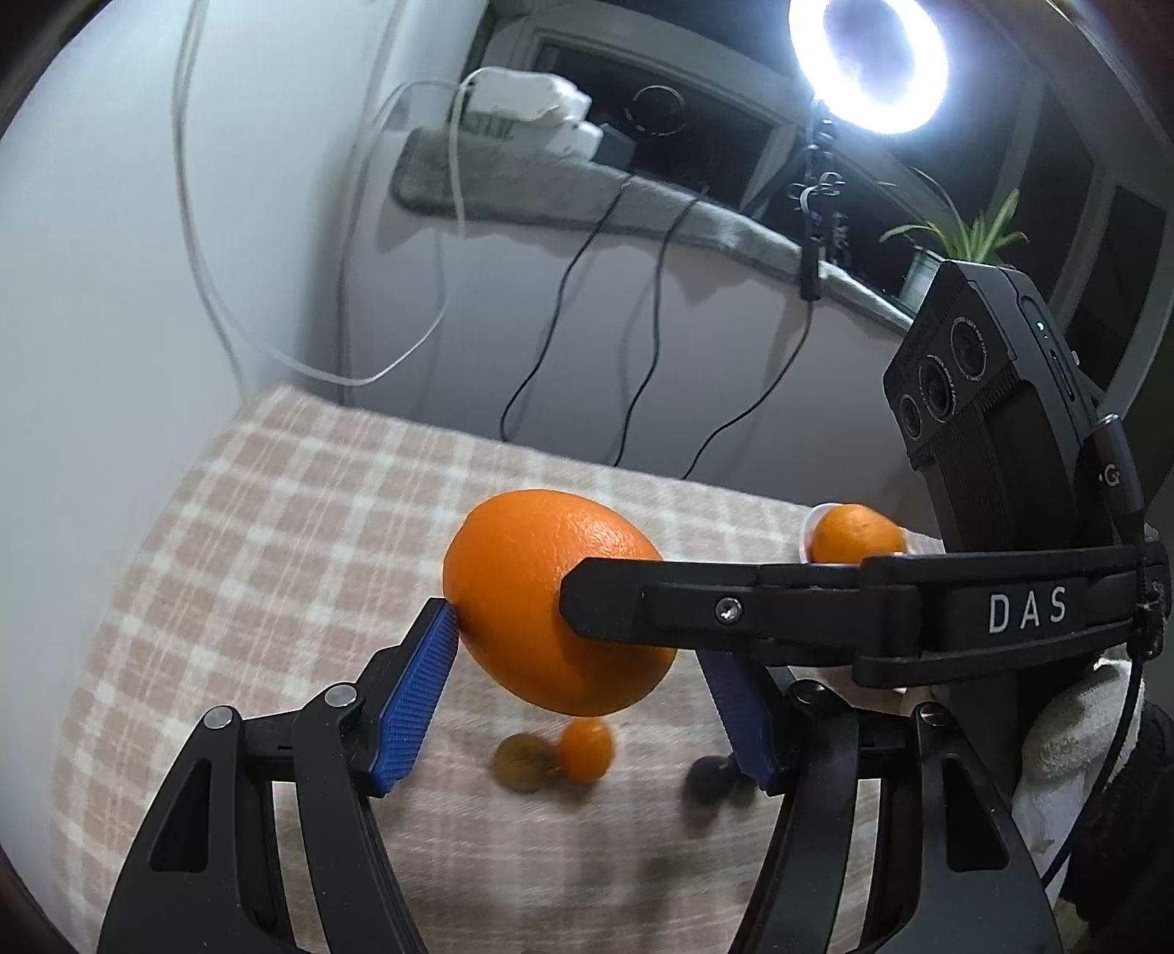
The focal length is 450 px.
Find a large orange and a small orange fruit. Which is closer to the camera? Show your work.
Large orange: at (511, 555), depth ≈ 11.2 cm
Small orange fruit: at (850, 534), depth ≈ 24.6 cm
Depths: 11.2 < 24.6
Answer: large orange
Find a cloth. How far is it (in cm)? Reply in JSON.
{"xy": [295, 555], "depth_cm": 19.5}
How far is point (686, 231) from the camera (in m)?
0.359
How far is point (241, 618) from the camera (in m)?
0.160
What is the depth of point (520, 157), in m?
0.314
